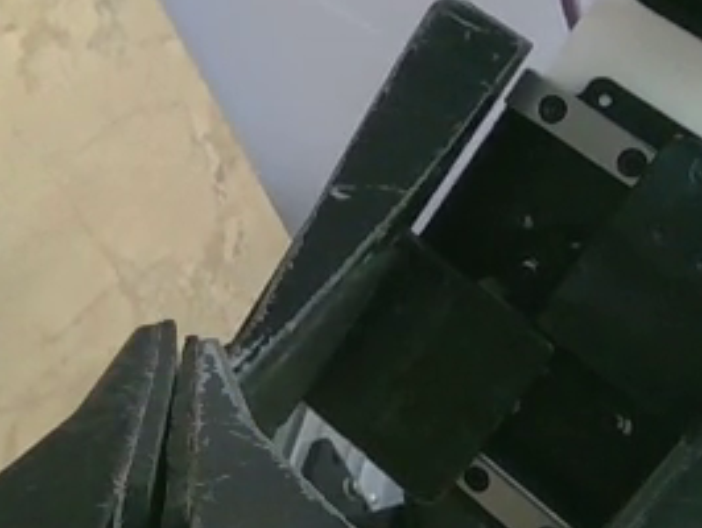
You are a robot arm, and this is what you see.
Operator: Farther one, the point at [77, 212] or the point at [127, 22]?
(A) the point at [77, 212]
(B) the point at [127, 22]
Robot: (B)
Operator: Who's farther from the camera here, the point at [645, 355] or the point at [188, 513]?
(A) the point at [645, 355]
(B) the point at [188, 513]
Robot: (A)
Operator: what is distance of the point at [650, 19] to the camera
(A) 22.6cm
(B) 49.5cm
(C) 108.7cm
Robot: (A)
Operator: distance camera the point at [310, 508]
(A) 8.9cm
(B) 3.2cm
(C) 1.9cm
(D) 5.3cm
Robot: (A)
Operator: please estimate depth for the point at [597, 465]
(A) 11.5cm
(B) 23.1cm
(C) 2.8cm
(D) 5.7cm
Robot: (B)
